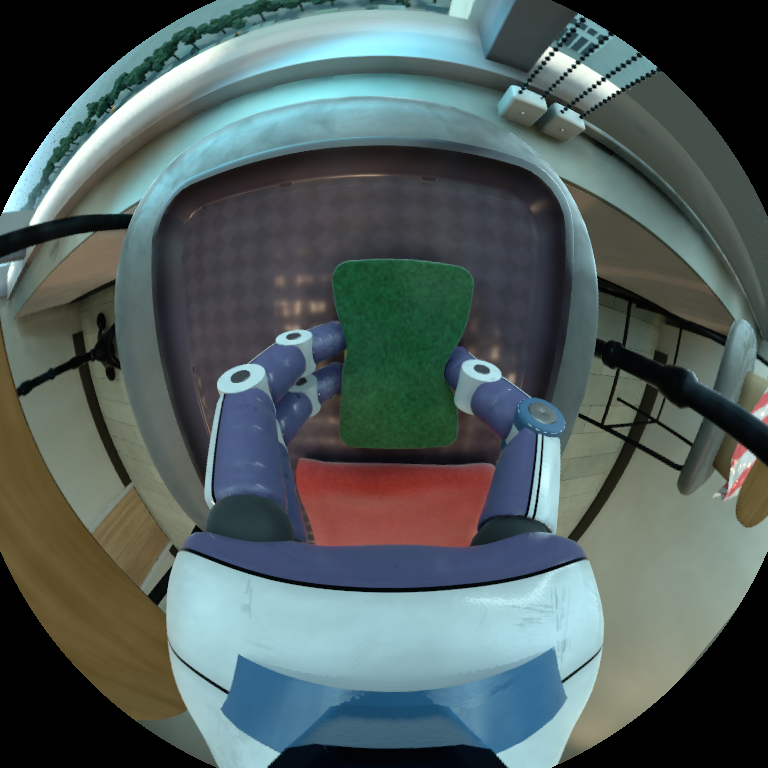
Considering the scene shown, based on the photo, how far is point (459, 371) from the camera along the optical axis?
0.109 m

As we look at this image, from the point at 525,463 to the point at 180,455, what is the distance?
281mm

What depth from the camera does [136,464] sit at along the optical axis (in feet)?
3.871

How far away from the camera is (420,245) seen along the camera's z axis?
125 millimetres

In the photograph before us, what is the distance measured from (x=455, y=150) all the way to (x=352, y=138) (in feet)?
0.179

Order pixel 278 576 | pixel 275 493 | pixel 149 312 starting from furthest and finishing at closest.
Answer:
pixel 149 312, pixel 275 493, pixel 278 576

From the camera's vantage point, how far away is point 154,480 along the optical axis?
1.218 m

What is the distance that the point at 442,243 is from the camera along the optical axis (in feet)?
0.408

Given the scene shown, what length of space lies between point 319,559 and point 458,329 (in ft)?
0.339

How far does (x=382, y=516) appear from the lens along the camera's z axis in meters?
0.173

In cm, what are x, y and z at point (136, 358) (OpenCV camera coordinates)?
(-23.0, -2.4, 15.3)

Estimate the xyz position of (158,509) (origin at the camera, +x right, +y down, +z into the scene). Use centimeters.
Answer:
(-195.3, 108.7, 136.6)

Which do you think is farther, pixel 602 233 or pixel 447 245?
pixel 602 233

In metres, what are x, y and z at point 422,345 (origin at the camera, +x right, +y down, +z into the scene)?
(0.018, -0.018, 0.113)

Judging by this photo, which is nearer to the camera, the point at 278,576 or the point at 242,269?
the point at 278,576

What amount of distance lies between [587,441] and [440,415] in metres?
1.417

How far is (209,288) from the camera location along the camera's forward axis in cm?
13.2

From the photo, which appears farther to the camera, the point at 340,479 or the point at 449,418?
the point at 340,479

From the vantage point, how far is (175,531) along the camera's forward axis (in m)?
1.469

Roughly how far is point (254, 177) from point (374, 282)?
0.351 ft

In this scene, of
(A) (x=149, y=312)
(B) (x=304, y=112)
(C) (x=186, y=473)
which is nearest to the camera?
(B) (x=304, y=112)

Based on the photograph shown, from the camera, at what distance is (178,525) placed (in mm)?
1413

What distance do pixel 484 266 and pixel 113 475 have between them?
8.401ft
